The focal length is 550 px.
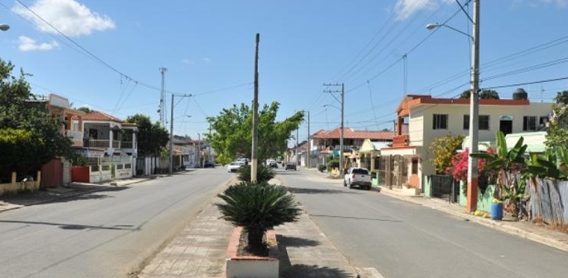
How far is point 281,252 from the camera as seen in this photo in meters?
12.1

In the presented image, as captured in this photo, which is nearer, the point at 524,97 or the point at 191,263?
the point at 191,263

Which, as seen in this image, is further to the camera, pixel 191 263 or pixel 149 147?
pixel 149 147

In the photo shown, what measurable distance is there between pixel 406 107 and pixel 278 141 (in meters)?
11.1

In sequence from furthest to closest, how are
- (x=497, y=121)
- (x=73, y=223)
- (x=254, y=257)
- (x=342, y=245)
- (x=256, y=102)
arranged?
(x=497, y=121), (x=256, y=102), (x=73, y=223), (x=342, y=245), (x=254, y=257)

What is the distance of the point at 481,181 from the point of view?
24736 millimetres

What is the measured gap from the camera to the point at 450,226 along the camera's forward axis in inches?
753

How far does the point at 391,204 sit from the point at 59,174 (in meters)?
21.1

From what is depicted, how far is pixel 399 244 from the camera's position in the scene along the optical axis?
46.0 ft

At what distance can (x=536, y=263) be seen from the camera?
12.0 m

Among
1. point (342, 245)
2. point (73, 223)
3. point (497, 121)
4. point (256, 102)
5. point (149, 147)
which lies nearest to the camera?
point (342, 245)

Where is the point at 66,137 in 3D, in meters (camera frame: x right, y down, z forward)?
(-12.99, -0.09, 32.77)

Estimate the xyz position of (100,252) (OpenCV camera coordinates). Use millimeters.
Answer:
(-3943, 2423, 11811)

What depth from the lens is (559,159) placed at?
64.7 ft

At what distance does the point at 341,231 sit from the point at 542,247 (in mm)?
5297

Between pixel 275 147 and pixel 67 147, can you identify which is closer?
pixel 67 147

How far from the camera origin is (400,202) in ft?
101

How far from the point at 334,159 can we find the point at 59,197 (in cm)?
5457

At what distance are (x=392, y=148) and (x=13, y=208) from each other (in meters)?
31.3

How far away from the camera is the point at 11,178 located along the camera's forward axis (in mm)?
28086

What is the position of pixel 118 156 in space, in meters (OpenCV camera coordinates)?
(-17.20, 1.77, 56.93)

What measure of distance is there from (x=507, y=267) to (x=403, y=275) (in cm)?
256

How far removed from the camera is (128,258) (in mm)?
11234
